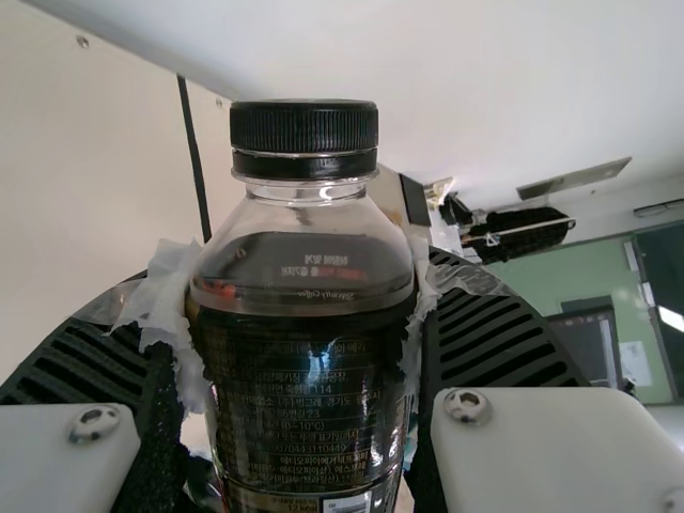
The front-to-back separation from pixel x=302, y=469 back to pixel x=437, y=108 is 91.1 cm.
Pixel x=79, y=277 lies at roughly 48.8 cm from the camera.
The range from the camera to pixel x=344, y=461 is 9.8 cm.
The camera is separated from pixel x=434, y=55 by 77.5 cm.
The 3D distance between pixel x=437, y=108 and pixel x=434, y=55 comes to 24.2 cm.
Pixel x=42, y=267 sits 45.3 cm from the camera.
